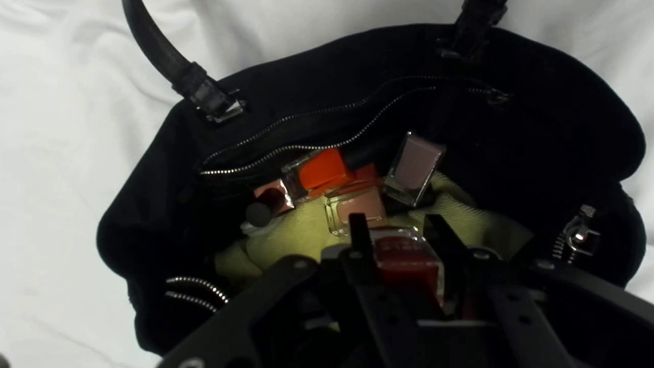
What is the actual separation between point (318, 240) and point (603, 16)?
0.246 metres

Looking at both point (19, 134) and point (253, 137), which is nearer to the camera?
point (253, 137)

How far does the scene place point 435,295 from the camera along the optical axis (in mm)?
136

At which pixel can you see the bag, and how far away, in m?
[378,56], 0.201 m

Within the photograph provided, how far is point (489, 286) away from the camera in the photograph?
0.335 feet

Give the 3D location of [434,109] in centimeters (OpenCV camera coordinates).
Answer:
(6.8, -4.9, 24.0)

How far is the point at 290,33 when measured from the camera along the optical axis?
0.274m

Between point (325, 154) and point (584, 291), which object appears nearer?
point (584, 291)

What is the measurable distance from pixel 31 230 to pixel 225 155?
0.283 meters

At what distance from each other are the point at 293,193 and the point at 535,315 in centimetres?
18.8

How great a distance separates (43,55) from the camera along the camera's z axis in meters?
0.300

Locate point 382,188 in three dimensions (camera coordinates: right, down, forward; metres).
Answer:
(0.038, 0.002, 0.266)

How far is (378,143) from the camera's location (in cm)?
24.3

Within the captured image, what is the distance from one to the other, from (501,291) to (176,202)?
17.6 centimetres

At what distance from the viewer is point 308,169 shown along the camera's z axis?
0.823 feet

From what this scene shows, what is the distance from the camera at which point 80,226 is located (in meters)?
0.365

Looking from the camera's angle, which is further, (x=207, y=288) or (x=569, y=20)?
(x=569, y=20)

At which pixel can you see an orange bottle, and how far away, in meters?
(322, 170), 0.248 meters

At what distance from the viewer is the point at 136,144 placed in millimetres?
320
